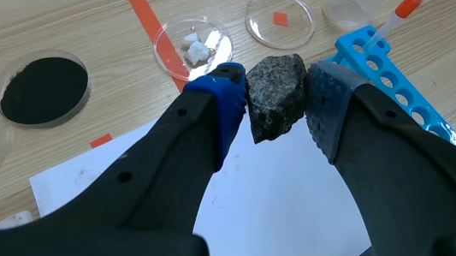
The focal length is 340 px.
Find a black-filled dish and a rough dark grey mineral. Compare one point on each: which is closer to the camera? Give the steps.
Black-filled dish: at (44, 90), depth ≈ 34.2 cm
Rough dark grey mineral: at (275, 88), depth ≈ 14.1 cm
Depths: 14.1 < 34.2
Answer: rough dark grey mineral
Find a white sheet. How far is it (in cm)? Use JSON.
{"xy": [289, 199], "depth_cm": 32.3}
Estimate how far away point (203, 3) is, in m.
0.439
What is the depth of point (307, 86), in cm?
14.6
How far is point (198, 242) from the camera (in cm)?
5.4
